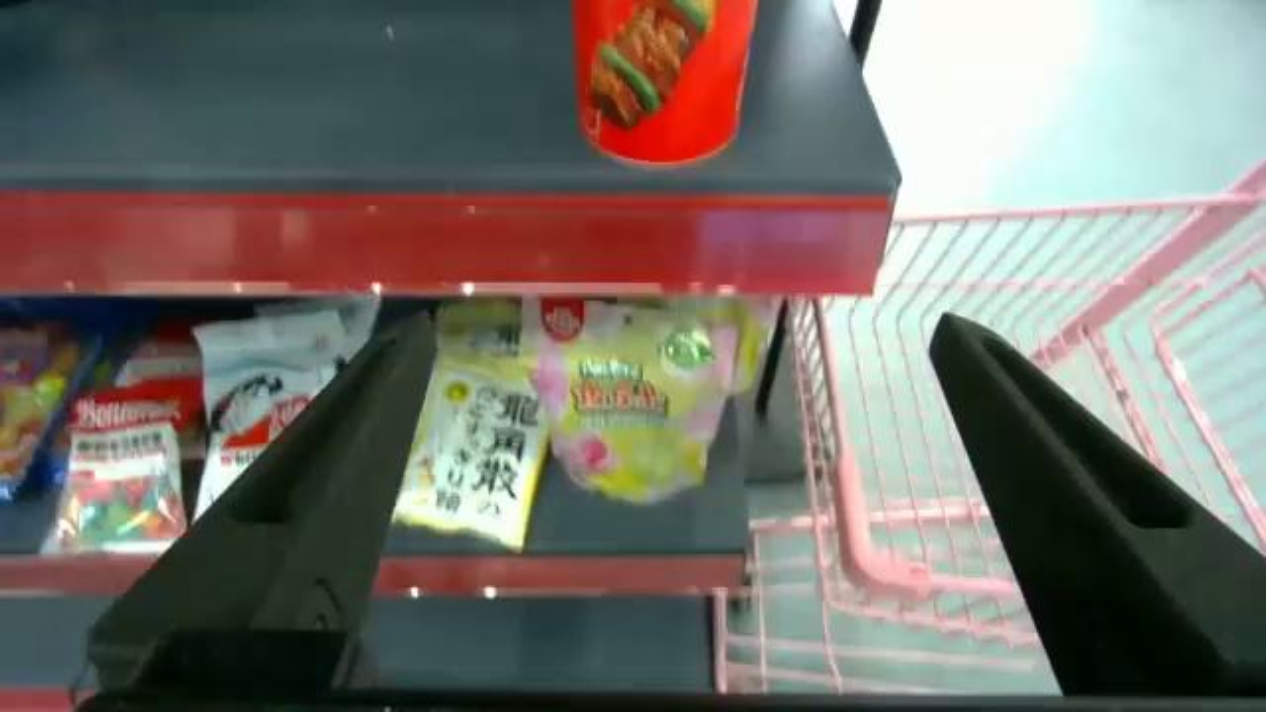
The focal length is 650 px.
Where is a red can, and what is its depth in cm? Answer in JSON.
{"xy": [661, 48], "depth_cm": 20.8}
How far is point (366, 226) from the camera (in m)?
0.247
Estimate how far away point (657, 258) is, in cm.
25.3
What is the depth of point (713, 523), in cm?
59.4
